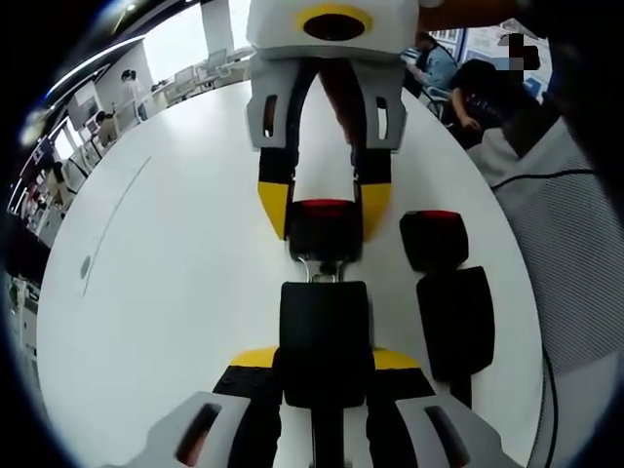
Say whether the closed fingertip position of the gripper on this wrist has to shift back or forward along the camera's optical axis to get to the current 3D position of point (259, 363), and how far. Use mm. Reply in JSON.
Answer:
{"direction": "back", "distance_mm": 33}

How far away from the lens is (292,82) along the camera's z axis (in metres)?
0.094

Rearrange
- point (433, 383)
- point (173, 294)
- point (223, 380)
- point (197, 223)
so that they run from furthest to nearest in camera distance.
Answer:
point (197, 223), point (173, 294), point (433, 383), point (223, 380)

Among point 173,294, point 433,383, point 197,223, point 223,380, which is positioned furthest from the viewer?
point 197,223

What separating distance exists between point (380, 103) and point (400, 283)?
12.8 centimetres

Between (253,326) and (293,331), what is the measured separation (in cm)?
4.5

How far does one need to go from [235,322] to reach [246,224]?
0.280 feet

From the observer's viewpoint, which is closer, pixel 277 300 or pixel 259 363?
pixel 259 363

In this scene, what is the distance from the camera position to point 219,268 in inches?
6.11

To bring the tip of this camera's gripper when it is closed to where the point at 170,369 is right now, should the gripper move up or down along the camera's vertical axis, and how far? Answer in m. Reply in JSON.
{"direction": "down", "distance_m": 0.037}

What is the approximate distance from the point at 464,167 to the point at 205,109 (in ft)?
1.728

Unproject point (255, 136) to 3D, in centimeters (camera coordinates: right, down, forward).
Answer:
(-4.2, -7.3, 11.5)

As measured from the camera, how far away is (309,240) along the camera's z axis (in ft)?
0.476

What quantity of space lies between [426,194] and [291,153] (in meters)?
0.148

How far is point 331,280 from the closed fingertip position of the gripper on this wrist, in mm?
49

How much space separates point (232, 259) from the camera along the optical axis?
0.159 m

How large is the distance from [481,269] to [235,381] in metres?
0.163

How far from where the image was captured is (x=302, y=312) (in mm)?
111

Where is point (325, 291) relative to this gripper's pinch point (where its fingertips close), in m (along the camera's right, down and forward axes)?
(-0.002, -0.035, 0.001)

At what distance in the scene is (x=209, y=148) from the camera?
0.244m

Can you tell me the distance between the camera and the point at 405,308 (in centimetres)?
13.9

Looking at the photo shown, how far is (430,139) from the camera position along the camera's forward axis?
252 millimetres

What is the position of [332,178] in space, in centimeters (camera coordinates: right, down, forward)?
(1.1, -7.2, 20.2)

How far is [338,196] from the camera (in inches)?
7.48

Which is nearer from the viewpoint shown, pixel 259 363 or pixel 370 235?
pixel 259 363

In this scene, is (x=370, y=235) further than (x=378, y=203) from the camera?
Yes

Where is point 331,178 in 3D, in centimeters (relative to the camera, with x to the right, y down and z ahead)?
(0.9, -7.2, 20.2)
